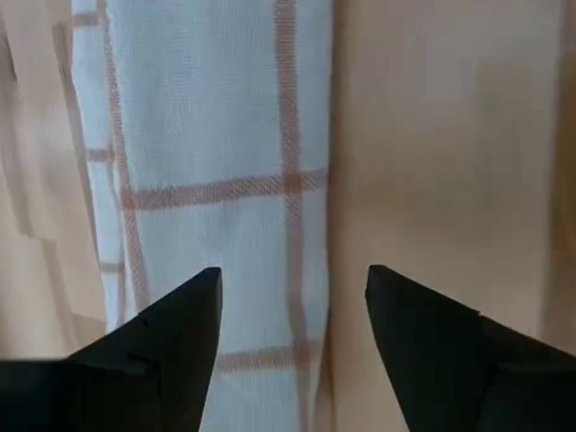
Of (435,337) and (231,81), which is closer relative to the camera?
(435,337)

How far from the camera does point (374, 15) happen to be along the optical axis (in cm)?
13.1

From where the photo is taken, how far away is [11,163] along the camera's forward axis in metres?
0.261

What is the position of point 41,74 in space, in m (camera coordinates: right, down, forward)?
(-0.146, -0.084, 0.222)

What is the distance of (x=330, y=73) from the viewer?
143 millimetres

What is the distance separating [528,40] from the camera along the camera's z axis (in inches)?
4.53

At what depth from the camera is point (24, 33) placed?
22.1 cm

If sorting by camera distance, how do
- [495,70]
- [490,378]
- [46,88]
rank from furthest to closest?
[46,88]
[495,70]
[490,378]

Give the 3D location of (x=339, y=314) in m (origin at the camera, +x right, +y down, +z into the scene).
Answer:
(0.021, 0.042, 0.167)

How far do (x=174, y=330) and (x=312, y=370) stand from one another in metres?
0.119

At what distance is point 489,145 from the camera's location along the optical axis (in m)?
0.126

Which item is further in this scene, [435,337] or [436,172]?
[436,172]

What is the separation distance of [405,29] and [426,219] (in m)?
0.063

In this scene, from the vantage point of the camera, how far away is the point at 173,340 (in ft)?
0.207

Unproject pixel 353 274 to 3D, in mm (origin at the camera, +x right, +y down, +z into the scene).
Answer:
(26, 23, 159)

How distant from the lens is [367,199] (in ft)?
0.487

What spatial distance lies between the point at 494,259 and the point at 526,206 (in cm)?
2.0

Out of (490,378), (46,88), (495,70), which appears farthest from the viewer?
(46,88)

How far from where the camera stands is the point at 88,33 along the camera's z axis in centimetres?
16.6

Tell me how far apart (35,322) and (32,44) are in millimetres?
212

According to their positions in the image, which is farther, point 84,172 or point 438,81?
point 84,172
